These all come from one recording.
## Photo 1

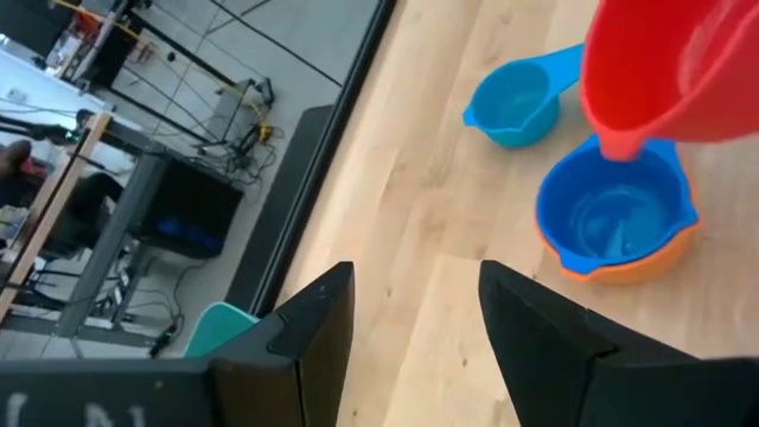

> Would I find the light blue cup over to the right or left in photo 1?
Right.
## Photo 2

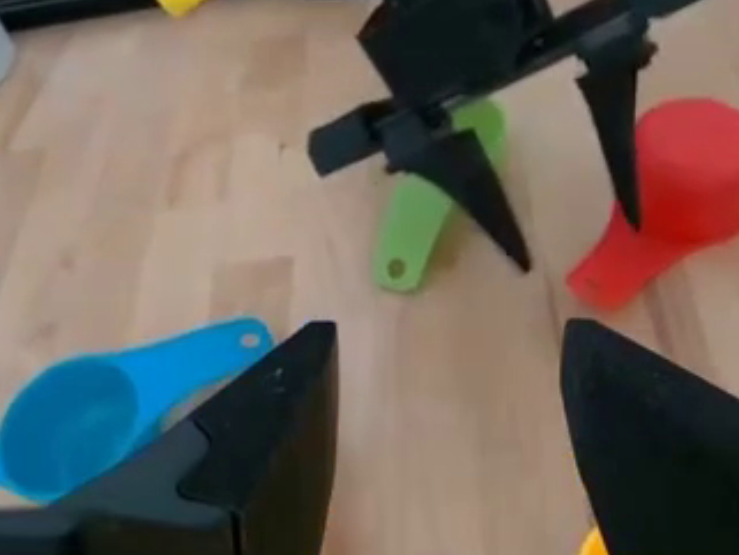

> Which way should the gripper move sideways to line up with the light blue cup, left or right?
Left.
